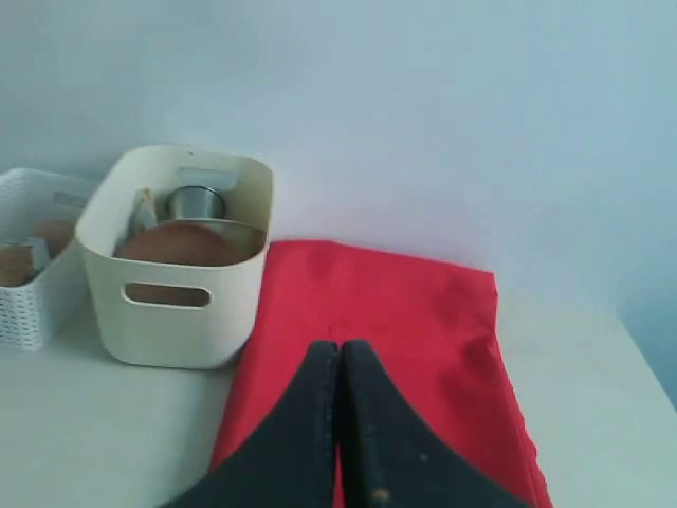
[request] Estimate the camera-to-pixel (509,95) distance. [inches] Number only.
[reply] 23.1
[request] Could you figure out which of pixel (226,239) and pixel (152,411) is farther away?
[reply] pixel (226,239)
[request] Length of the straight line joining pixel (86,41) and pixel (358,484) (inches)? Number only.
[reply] 25.6
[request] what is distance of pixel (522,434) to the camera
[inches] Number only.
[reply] 19.6
